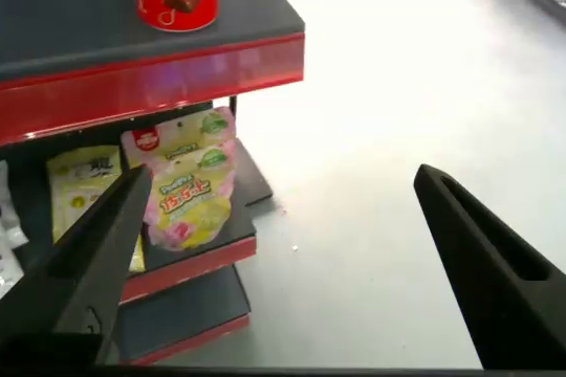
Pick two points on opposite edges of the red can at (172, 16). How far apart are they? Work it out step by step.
True size ≈ 5.9 cm
Opposite edges: (140, 16), (217, 16)
Size in pixels = 217 - 140 = 77 px
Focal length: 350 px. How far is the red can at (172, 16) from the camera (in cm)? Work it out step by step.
Depth = focal length · true size / size in pixels = 350 · 5.9 / 77 = 26.8 cm
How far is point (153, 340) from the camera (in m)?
0.881
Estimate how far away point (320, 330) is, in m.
1.037
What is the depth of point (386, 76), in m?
1.765
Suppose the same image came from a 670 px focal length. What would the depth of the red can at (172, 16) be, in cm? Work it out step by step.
Depth = focal length · true size / size in pixels = 670 · 5.9 / 77 = 51.3 cm
